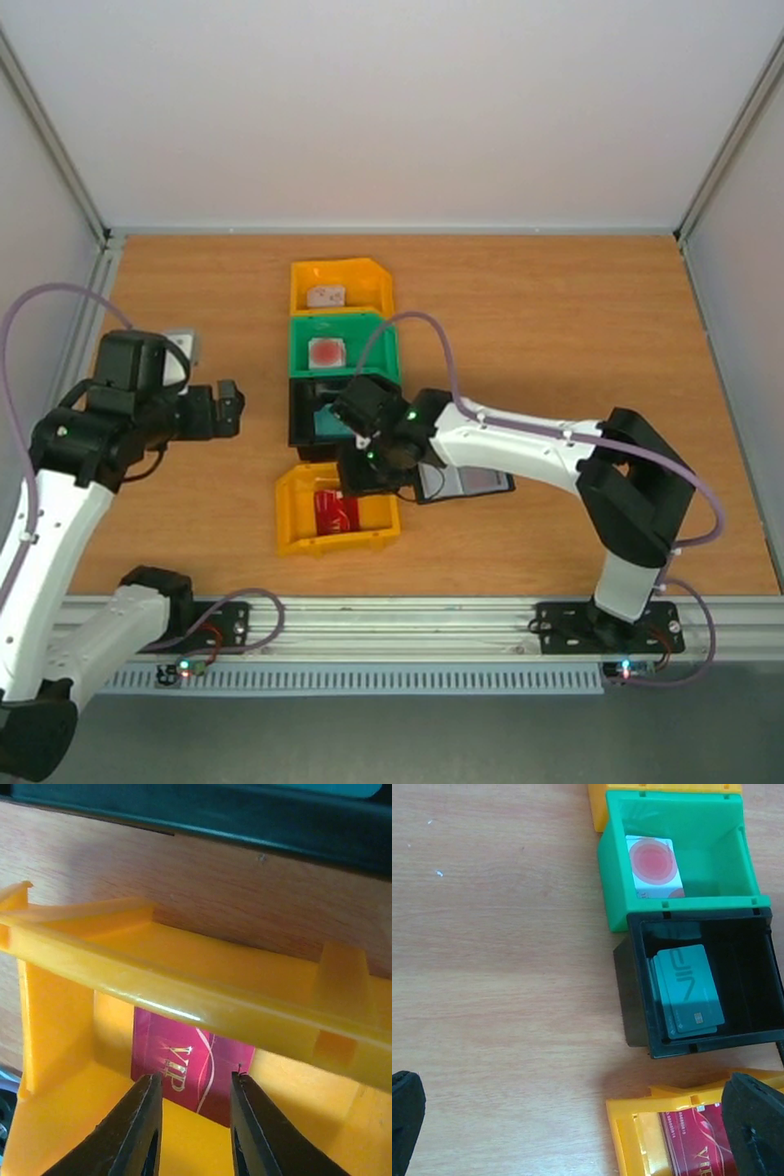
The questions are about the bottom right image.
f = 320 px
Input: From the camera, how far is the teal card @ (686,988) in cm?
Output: 33.2 centimeters
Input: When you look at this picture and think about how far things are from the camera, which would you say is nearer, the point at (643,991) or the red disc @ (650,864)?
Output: the point at (643,991)
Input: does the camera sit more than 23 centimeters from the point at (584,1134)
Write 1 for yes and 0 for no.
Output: 1
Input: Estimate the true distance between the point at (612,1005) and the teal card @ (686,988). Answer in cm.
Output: 7.8 centimeters
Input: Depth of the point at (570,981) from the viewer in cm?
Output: 32.6 centimeters
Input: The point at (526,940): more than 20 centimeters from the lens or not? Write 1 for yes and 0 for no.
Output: 1
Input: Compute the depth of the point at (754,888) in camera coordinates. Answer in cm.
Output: 34.5 centimeters
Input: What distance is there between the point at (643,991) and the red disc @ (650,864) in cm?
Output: 15.1 centimeters
